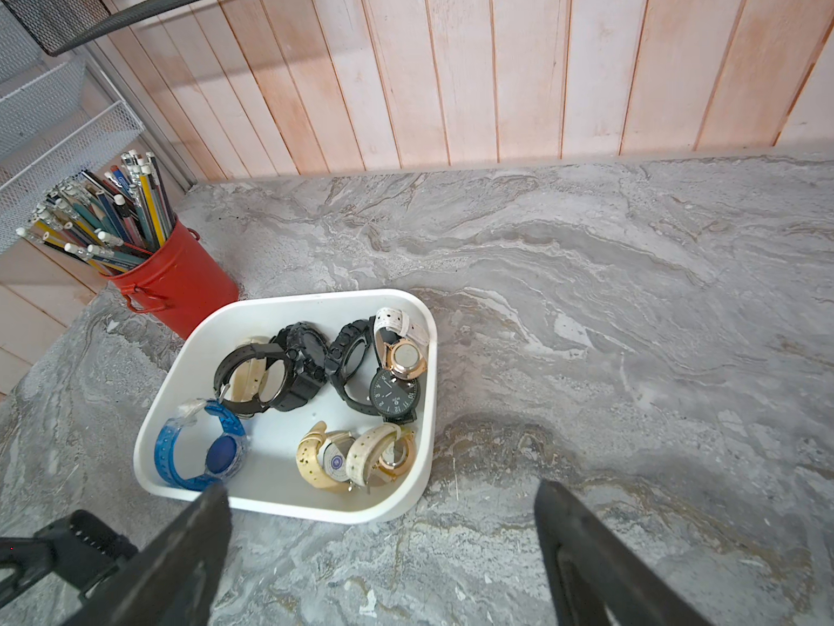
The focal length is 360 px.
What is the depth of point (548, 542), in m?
0.088
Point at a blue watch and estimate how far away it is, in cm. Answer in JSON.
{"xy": [226, 453], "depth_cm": 31.8}
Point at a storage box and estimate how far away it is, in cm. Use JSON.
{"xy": [269, 487], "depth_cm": 30.5}
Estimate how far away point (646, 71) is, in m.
0.360
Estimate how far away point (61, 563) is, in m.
0.204
